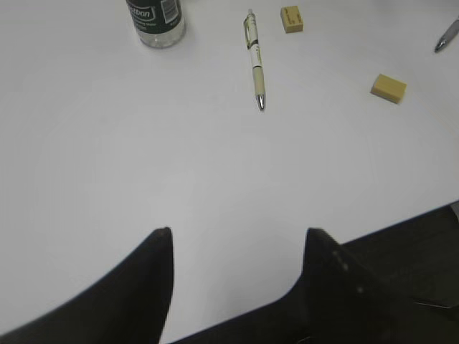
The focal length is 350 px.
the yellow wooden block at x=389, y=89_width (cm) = 3.1
